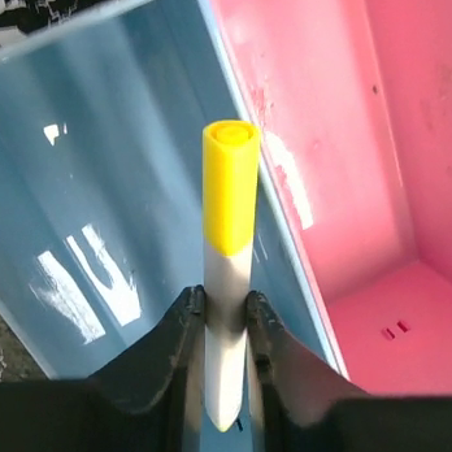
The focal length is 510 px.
Operator: Which way should the camera turn, left or right, for the light blue bin @ [46, 152] to leave the frame before whatever is at the centre of the current view does?
Robot: right
Operator: Pushing it toward the image centre, which direction does the light blue bin @ [46, 152] go: left or right?
Robot: right
